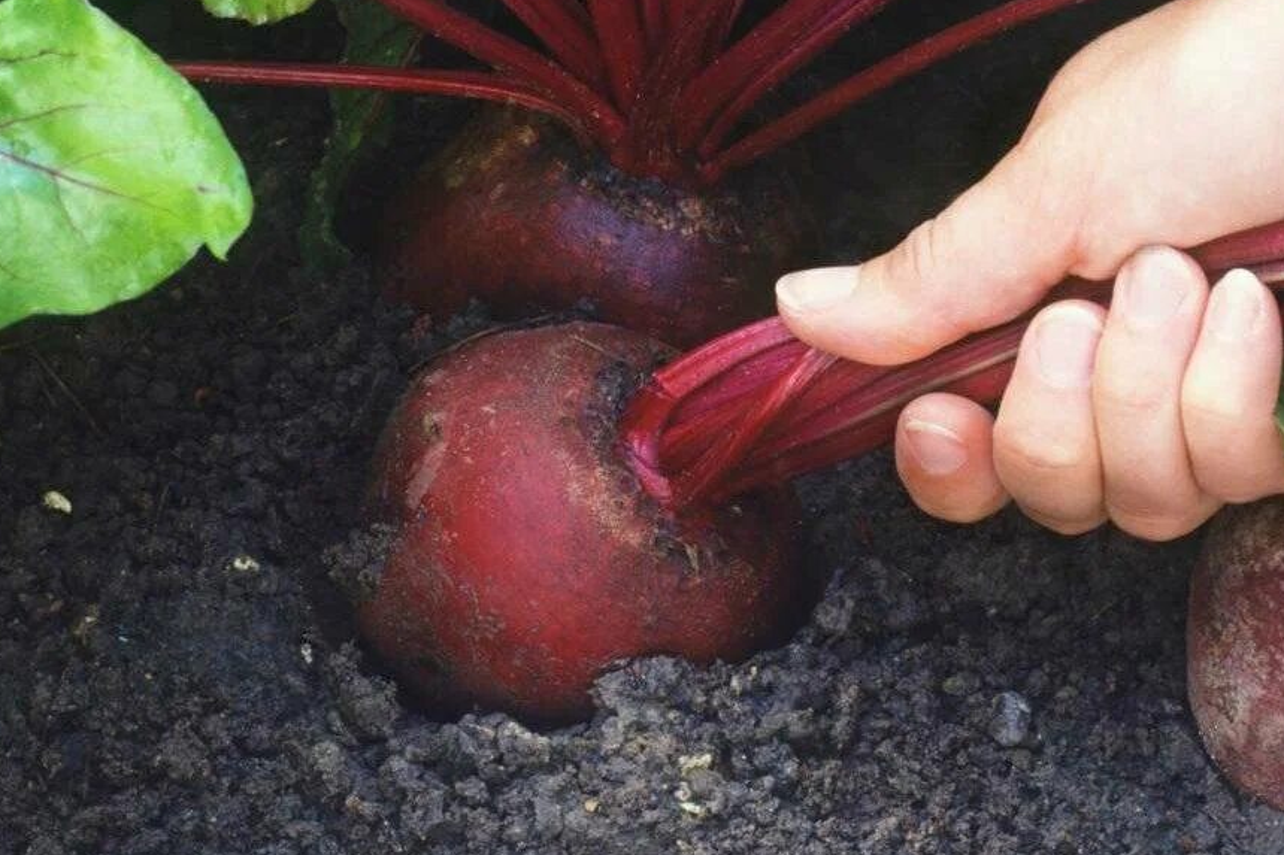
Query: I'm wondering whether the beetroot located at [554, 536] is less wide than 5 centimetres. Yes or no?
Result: no
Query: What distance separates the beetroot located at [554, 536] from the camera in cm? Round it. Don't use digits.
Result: sixty-one centimetres
